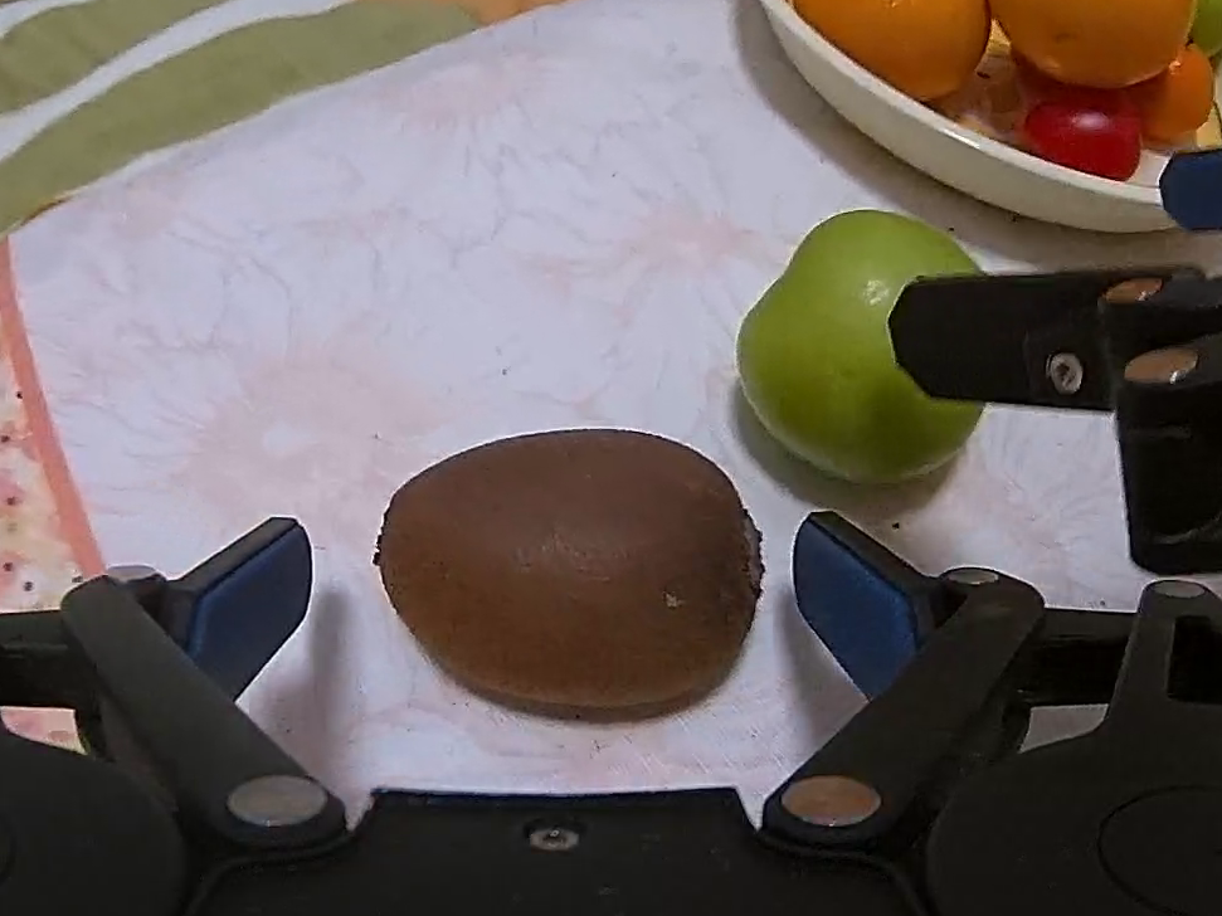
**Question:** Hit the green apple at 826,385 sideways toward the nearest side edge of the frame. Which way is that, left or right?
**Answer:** Right

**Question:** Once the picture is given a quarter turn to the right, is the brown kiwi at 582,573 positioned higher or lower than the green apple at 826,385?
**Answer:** Higher

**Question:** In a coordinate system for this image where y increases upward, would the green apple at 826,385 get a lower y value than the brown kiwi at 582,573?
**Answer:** No

